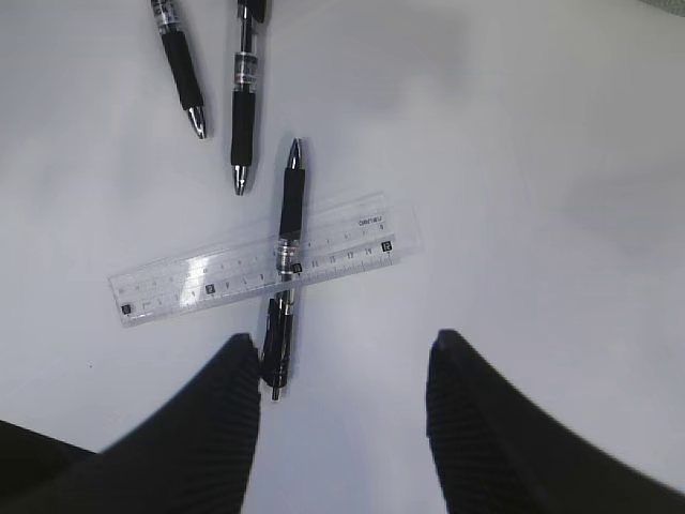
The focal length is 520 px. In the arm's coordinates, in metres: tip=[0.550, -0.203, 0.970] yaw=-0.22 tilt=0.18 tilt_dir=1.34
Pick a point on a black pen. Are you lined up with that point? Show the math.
Black pen: pixel (167, 20)
Where the gripper would land: (332, 204)
Error right in the image ≈ -0.083 m
Error up in the image ≈ 0.094 m
Image right, in the arm's axes = (cos(yaw), sin(yaw)) = (cos(-0.22), sin(-0.22)) = (0.976, -0.218)
Image up, in the arm's axes = (-sin(yaw), cos(yaw)) = (0.218, 0.976)
Move = error right * image right + error up * image up = -0.083 * (0.976, -0.218) + 0.094 * (0.218, 0.976) = (-0.061, 0.110) m
Goal = tip + move = (0.550, -0.203) + (-0.061, 0.110) = (0.489, -0.093) m
Distance to move = sqrt((-0.061)^2 + 0.110^2) = 0.126 m
Lined up (within 0.02 m)? 0.126 >= 0.02, so no
